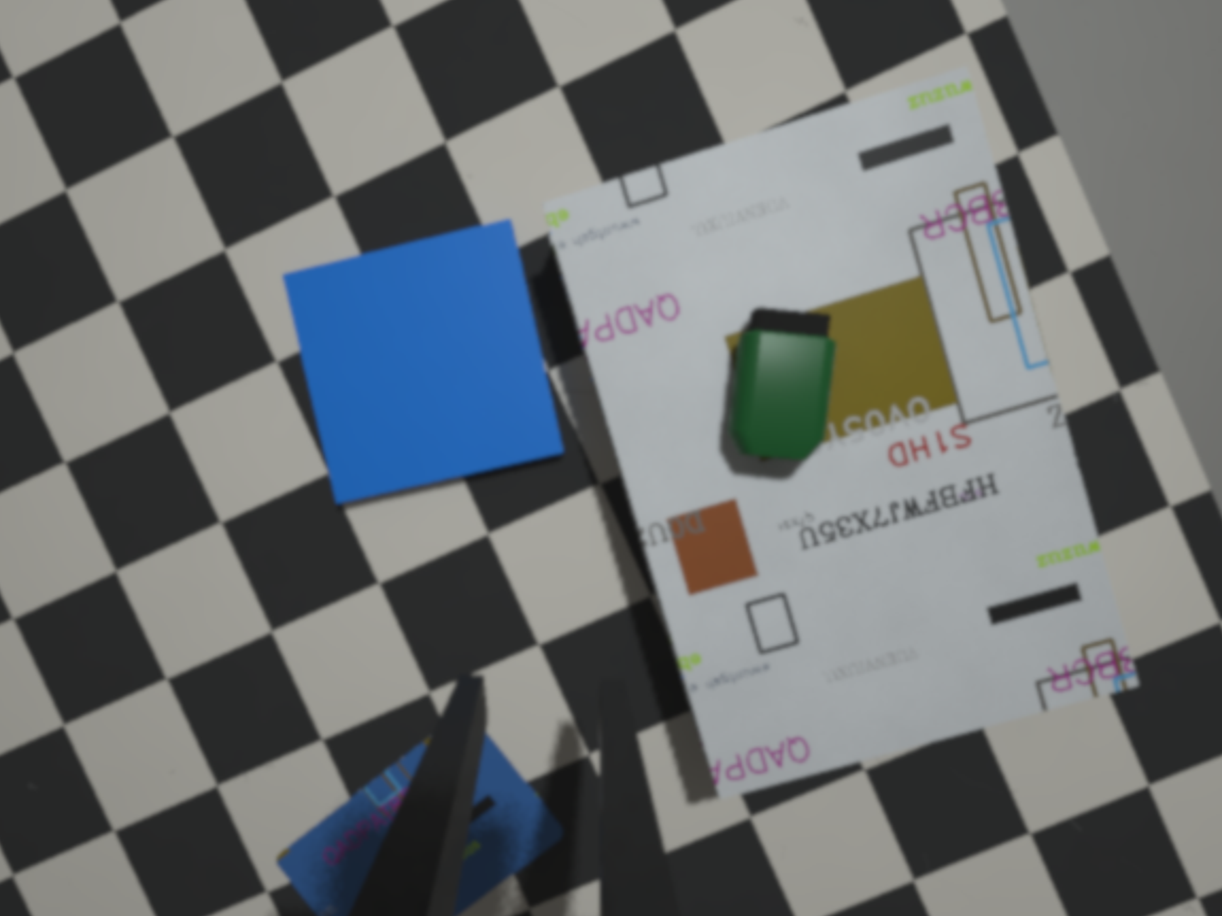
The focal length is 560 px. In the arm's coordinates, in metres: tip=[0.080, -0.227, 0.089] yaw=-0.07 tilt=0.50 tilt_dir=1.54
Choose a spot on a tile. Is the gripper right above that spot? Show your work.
Tile: at (423, 362)
Where the gripper would land: (556, 642)
Gap right in the image ≈ -0.044 m
Gap up in the image ≈ 0.091 m
Image right, in the arm's axes = (cos(yaw), sin(yaw)) = (cos(-0.07), sin(-0.07)) = (0.998, -0.070)
Image up, in the arm's axes = (-sin(yaw), cos(yaw)) = (0.070, 0.998)
Move = gap right × image right + gap up × image up = -0.044 × (0.998, -0.070) + 0.091 × (0.070, 0.998) = (-0.038, 0.094) m
Target = tip + move = (0.080, -0.227) + (-0.038, 0.094) = (0.042, -0.133) m
Distance to move = √((-0.038)² + 0.094²) = 0.101 m
Lined up (within 0.02 m)? 0.101 ≥ 0.02, so no
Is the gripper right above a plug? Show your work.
Plug: at (783, 383)
Where the gripper would land: (556, 642)
Gap right in the image ≈ 0.060 m
Gap up in the image ≈ 0.082 m
Image right, in the arm's axes = (cos(yaw), sin(yaw)) = (cos(-0.07), sin(-0.07)) = (0.998, -0.070)
Image up, in the arm's axes = (-sin(yaw), cos(yaw)) = (0.070, 0.998)
Move = gap right × image right + gap up × image up = 0.060 × (0.998, -0.070) + 0.082 × (0.070, 0.998) = (0.066, 0.078) m
Target = tip + move = (0.080, -0.227) + (0.066, 0.078) = (0.146, -0.149) m
Distance to move = √(0.066² + 0.078²) = 0.102 m
Lined up (within 0.02 m)? 0.102 ≥ 0.02, so no
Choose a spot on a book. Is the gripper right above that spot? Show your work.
Book: at (912, 475)
Where the gripper would land: (556, 642)
Gap right in the image ≈ 0.101 m
Gap up in the image ≈ 0.059 m
Image right, in the arm's axes = (cos(yaw), sin(yaw)) = (cos(-0.07), sin(-0.07)) = (0.998, -0.070)
Image up, in the arm's axes = (-sin(yaw), cos(yaw)) = (0.070, 0.998)
Move = gap right × image right + gap up × image up = 0.101 × (0.998, -0.070) + 0.059 × (0.070, 0.998) = (0.105, 0.052) m
Target = tip + move = (0.080, -0.227) + (0.105, 0.052) = (0.185, -0.175) m
Distance to move = √(0.105² + 0.052²) = 0.117 m
Lined up (within 0.02 m)? 0.117 ≥ 0.02, so no
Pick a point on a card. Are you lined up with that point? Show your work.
Card: at (366, 815)
Where the gripper would land: (556, 642)
Gap right in the image ≈ -0.063 m
Gap up in the image ≈ -0.062 m
Image right, in the arm's axes = (cos(yaw), sin(yaw)) = (cos(-0.07), sin(-0.07)) = (0.998, -0.070)
Image up, in the arm's axes = (-sin(yaw), cos(yaw)) = (0.070, 0.998)
Move = gap right × image right + gap up × image up = -0.063 × (0.998, -0.070) + (-0.062) × (0.070, 0.998) = (-0.067, -0.057) m
Target = tip + move = (0.080, -0.227) + (-0.067, -0.057) = (0.013, -0.284) m
Distance to move = √((-0.067)² + (-0.057)²) = 0.088 m
Lined up (within 0.02 m)? 0.088 ≥ 0.02, so no
